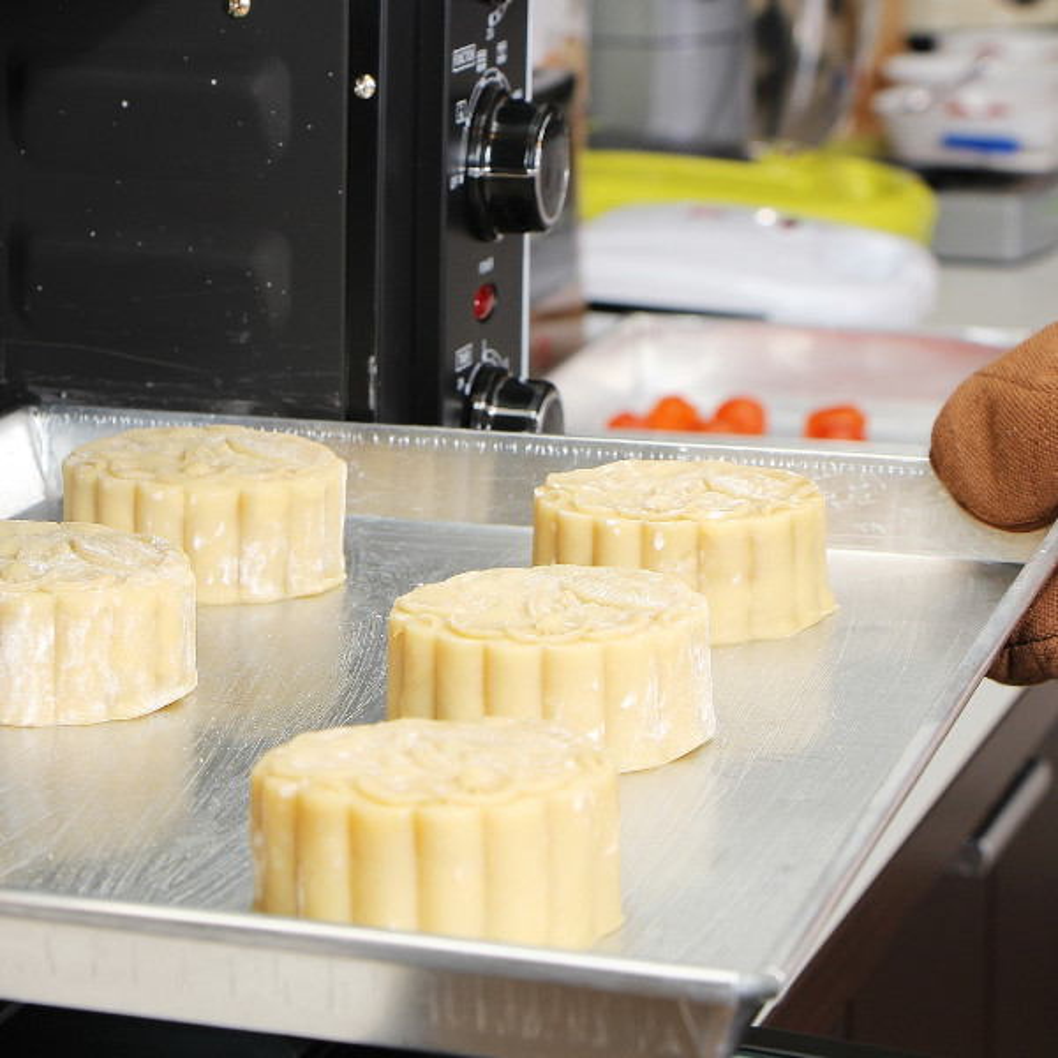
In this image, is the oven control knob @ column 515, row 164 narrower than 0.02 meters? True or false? false
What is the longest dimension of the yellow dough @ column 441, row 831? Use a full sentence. The longest side of the yellow dough @ column 441, row 831 is approximately 0.075 meters.
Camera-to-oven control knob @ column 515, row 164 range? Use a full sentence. Relative to the camera, the oven control knob @ column 515, row 164 sits at a depth of 0.857 meters.
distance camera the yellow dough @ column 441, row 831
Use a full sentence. Along the camera's viewing axis, the yellow dough @ column 441, row 831 is 0.619 meters out.
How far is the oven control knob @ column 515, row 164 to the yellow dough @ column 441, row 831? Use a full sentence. The yellow dough @ column 441, row 831 lies at a distance from the oven control knob @ column 515, row 164 of about 0.289 meters.
